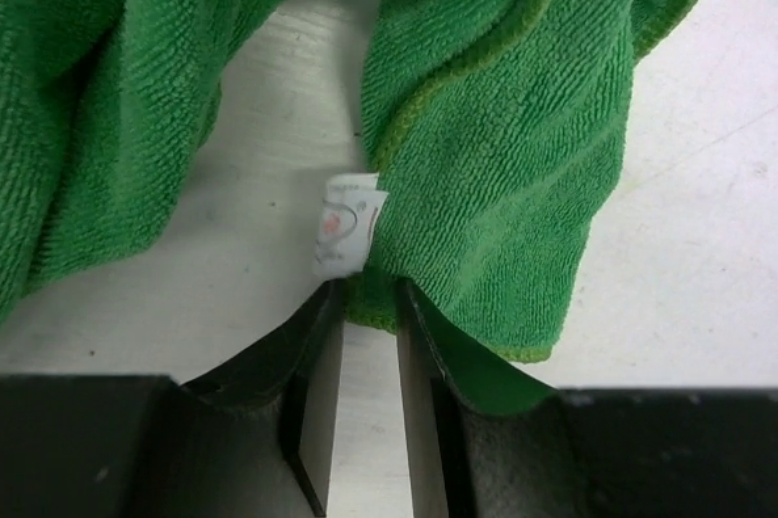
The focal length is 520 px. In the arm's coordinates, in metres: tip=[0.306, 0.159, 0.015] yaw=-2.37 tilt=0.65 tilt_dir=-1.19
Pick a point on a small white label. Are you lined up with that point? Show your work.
Small white label: pixel (353, 202)
Going straight down, the gripper lands at: (365, 290)
Offset right in the image: about -0.004 m
Offset up in the image: about 0.028 m
Image right, in the arm's axes = (cos(yaw), sin(yaw)) = (cos(-2.37), sin(-2.37)) = (-0.717, -0.697)
Image up, in the arm's axes = (-sin(yaw), cos(yaw)) = (0.697, -0.717)
Move = offset right * image right + offset up * image up = -0.004 * (-0.717, -0.697) + 0.028 * (0.697, -0.717) = (0.022, -0.017) m
Target = tip + move = (0.306, 0.159) + (0.022, -0.017) = (0.328, 0.142) m
Distance to move = sqrt(0.022^2 + (-0.017)^2) = 0.028 m
Lined up (within 0.02 m)? 0.028 >= 0.02, so no
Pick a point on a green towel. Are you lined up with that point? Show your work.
Green towel: pixel (93, 21)
Going straight down, the gripper lands at: (365, 290)
Offset right in the image: about -0.055 m
Offset up in the image: about 0.068 m
Image right, in the arm's axes = (cos(yaw), sin(yaw)) = (cos(-2.37), sin(-2.37)) = (-0.717, -0.697)
Image up, in the arm's axes = (-sin(yaw), cos(yaw)) = (0.697, -0.717)
Move = offset right * image right + offset up * image up = -0.055 * (-0.717, -0.697) + 0.068 * (0.697, -0.717) = (0.087, -0.010) m
Target = tip + move = (0.306, 0.159) + (0.087, -0.010) = (0.393, 0.149) m
Distance to move = sqrt(0.087^2 + (-0.010)^2) = 0.088 m
Lined up (within 0.02 m)? 0.088 >= 0.02, so no
